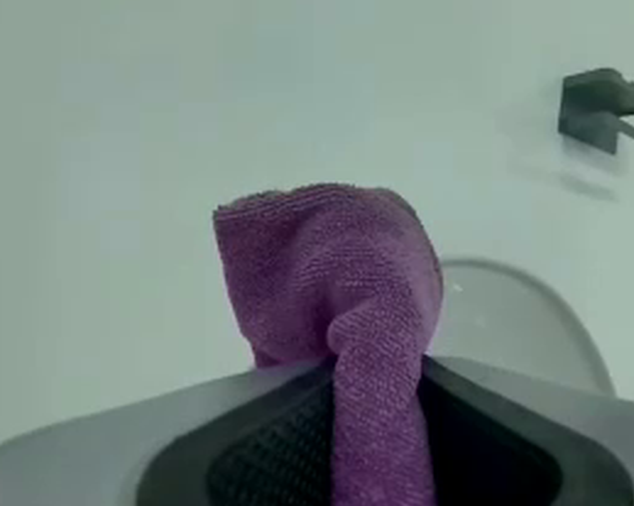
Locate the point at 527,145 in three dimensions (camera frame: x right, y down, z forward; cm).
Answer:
(32.3, -15.8, 49.4)

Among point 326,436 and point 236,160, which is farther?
point 236,160

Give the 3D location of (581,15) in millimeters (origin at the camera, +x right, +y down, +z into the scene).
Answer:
(474, -417, 475)

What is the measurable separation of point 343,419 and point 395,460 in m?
0.016

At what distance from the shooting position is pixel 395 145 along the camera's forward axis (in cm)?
45.0

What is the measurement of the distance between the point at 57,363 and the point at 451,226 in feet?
1.751

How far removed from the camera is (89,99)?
1.204ft

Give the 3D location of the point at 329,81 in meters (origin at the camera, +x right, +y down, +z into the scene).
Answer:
(0.011, -0.206, 0.416)

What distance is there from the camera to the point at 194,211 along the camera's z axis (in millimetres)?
416

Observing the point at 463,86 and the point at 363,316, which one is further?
the point at 463,86

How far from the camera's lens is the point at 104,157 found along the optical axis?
15.11 inches

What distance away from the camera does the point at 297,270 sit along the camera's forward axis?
10.8 centimetres

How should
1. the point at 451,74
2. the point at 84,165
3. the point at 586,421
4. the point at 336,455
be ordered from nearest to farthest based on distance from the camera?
the point at 586,421 → the point at 336,455 → the point at 84,165 → the point at 451,74

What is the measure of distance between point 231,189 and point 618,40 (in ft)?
2.514

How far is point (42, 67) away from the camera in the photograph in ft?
1.137

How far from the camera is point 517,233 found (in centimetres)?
51.8

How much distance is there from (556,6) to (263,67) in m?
0.520

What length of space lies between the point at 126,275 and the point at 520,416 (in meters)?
0.430

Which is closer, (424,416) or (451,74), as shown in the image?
(424,416)

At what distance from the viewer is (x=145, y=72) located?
1.224ft

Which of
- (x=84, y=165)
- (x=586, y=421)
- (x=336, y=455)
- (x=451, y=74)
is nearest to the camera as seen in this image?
(x=586, y=421)

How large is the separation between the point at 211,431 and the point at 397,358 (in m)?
0.047

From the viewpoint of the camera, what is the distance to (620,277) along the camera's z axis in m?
0.600
